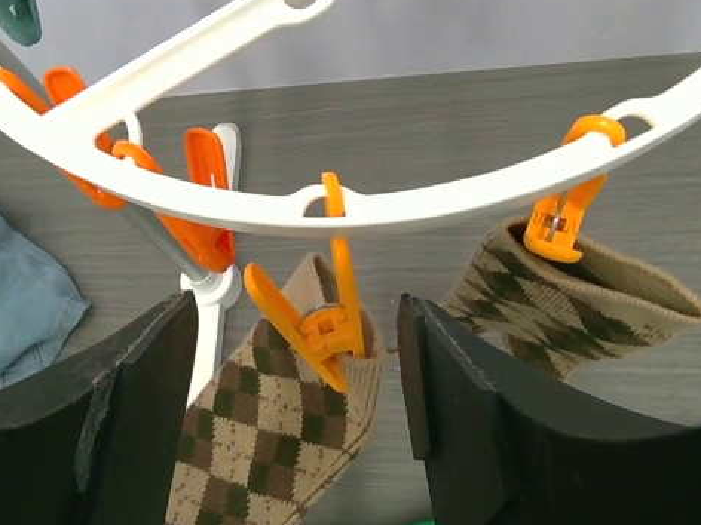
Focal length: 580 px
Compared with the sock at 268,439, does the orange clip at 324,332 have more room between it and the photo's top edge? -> no
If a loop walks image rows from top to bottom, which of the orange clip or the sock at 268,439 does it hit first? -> the orange clip
